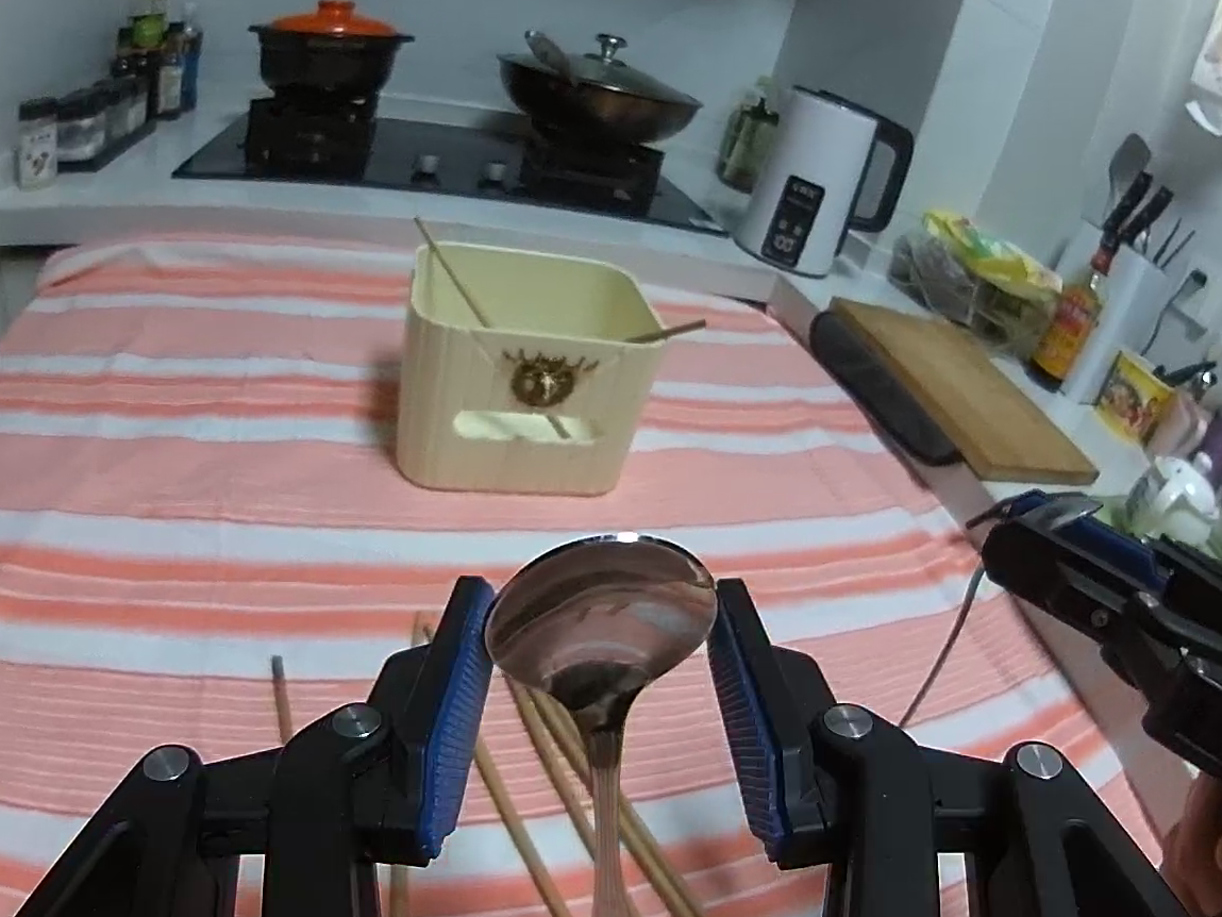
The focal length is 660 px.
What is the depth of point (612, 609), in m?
0.106
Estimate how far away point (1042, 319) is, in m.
0.790
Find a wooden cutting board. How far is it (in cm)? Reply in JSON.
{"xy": [984, 413], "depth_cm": 58.1}
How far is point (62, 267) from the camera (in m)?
0.508
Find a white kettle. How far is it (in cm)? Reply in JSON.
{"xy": [806, 197], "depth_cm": 77.8}
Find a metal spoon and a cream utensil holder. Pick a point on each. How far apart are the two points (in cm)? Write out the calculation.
Metal spoon: at (600, 615), depth ≈ 10.6 cm
Cream utensil holder: at (529, 403), depth ≈ 40.2 cm
Offset across the image ≈ 6.2 cm
Depth offset = 40.2 − 10.6 = 29.6 cm
Straight-line distance = √(offset across the image² + depth offset²) = √(6.2² + 29.6²) = 30.2 cm
